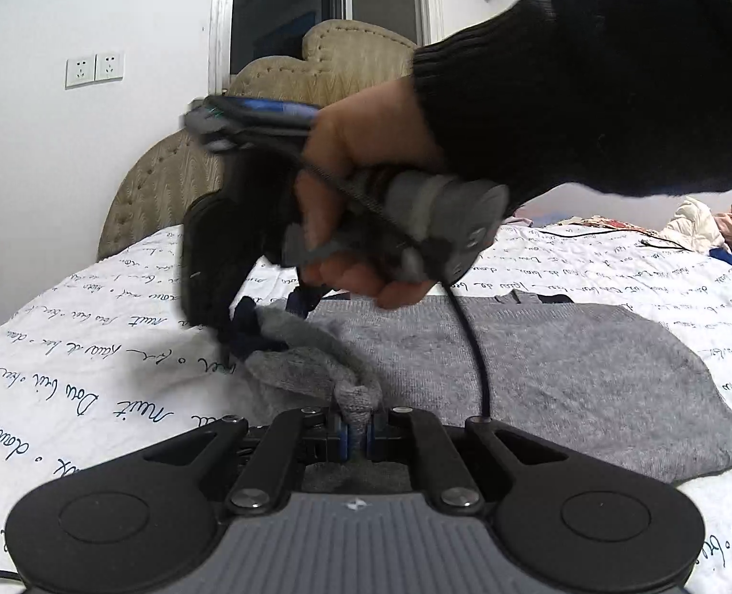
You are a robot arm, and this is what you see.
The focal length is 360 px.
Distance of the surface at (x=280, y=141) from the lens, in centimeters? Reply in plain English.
It's 14.1 centimetres away.
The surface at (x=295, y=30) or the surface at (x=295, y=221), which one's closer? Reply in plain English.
I'd say the surface at (x=295, y=221).
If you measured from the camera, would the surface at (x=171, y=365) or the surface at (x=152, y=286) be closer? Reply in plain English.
The surface at (x=171, y=365) is closest.
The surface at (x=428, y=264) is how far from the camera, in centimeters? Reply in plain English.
About 12.6 centimetres.
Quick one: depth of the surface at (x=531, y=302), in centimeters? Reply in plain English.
Around 35.7 centimetres.
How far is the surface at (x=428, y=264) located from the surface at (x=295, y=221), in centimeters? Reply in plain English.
The distance is about 7.6 centimetres.
